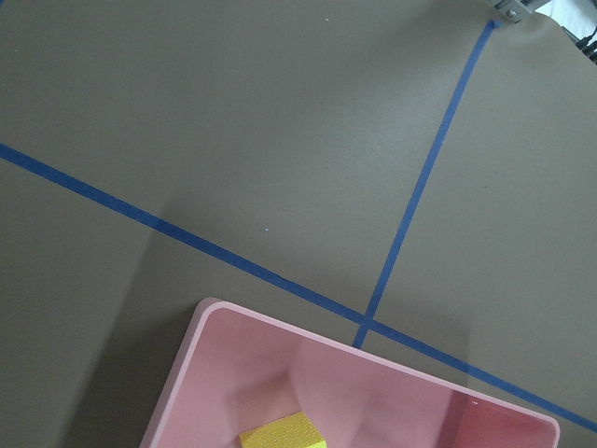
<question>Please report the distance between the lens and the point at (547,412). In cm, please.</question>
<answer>49.4 centimeters</answer>
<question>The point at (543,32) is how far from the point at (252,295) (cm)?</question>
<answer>44.1 centimeters</answer>
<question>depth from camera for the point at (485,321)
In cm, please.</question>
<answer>46.7 centimeters</answer>
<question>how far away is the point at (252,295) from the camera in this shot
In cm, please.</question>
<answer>39.0 centimeters</answer>
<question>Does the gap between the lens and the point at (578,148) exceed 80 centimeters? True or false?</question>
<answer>False</answer>
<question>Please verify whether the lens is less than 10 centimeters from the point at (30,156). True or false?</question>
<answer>False</answer>
